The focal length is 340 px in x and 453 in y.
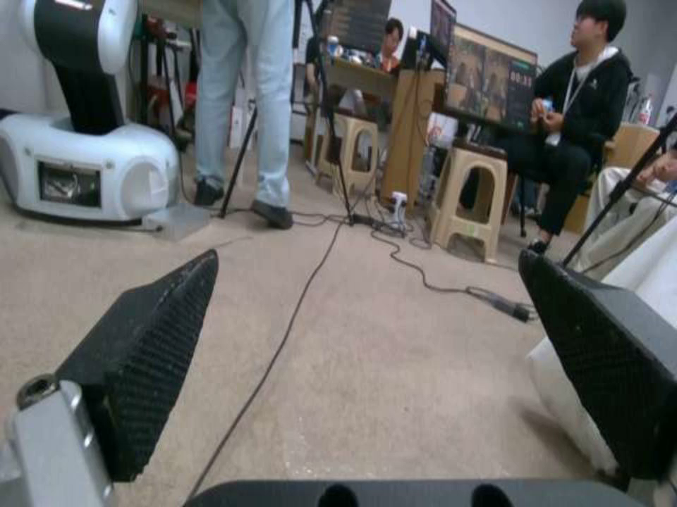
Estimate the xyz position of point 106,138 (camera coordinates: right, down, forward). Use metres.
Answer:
(-0.734, -0.281, 1.075)

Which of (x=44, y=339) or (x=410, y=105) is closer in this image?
(x=44, y=339)

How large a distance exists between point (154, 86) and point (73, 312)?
1687mm

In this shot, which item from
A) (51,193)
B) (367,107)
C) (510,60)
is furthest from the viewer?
(367,107)

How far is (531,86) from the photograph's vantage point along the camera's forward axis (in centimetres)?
175.7

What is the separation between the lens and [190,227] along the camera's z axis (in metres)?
1.210

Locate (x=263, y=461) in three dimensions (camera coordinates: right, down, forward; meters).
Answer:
(-0.126, 0.258, 0.574)

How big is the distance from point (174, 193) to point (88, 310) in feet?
1.715

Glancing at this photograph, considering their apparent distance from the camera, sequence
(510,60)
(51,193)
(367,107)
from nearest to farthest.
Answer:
1. (51,193)
2. (510,60)
3. (367,107)

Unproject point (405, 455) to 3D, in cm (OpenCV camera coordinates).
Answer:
(12.8, 28.8, 66.0)

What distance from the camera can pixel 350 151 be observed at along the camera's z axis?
6.968 feet

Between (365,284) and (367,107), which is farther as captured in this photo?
(367,107)

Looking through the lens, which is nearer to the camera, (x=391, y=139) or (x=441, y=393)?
(x=441, y=393)

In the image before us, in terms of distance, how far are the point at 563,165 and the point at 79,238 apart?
2130 mm

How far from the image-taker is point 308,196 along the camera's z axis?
1.998m

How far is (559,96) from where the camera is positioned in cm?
200.8

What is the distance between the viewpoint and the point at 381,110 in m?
2.525

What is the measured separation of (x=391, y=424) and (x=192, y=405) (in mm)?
387

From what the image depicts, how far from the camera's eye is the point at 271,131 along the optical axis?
1335mm

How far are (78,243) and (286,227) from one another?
2.355 ft

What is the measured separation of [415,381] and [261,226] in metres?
0.845

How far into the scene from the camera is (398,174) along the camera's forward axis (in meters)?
2.144

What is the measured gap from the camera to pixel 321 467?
1.923 feet
